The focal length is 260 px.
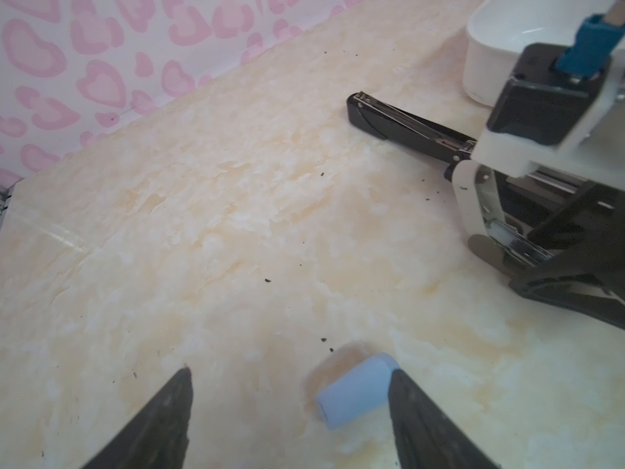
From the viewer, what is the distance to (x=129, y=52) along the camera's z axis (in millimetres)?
412

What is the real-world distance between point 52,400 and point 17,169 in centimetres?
46.8

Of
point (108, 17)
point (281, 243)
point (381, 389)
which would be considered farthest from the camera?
point (108, 17)

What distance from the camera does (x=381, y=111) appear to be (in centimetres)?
29.7

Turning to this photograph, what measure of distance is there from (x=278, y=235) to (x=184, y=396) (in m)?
0.20

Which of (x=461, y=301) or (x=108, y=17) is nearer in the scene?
(x=461, y=301)

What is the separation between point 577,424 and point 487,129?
175mm

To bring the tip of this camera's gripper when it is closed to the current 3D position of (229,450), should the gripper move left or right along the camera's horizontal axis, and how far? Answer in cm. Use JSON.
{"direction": "left", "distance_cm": 5.3}

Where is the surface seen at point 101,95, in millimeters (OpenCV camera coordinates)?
(-378, -232, 432)

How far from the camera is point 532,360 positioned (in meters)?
0.19

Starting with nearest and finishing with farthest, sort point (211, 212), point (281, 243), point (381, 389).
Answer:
point (381, 389), point (281, 243), point (211, 212)

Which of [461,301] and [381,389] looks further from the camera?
[461,301]

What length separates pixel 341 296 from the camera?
0.769 ft

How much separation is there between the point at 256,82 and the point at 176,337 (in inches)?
15.03

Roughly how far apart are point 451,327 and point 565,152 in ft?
0.43

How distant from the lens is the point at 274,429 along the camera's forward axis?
0.19m

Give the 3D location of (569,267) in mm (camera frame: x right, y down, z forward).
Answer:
(136, 17, 155)

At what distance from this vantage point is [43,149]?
1.458ft

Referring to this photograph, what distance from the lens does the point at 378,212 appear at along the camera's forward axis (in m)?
0.27

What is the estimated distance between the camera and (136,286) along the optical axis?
0.905 ft

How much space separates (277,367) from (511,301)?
18.6 cm

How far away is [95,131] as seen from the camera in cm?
46.4

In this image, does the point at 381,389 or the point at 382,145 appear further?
the point at 382,145

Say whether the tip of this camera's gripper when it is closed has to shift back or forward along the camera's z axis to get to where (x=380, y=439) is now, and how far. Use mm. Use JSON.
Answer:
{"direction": "forward", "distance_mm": 89}

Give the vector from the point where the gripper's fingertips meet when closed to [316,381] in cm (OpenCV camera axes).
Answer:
(1.2, 5.6, 11.2)

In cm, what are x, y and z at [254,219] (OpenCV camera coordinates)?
(-6.7, -1.6, 29.3)

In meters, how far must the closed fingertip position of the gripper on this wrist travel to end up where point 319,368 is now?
0.13
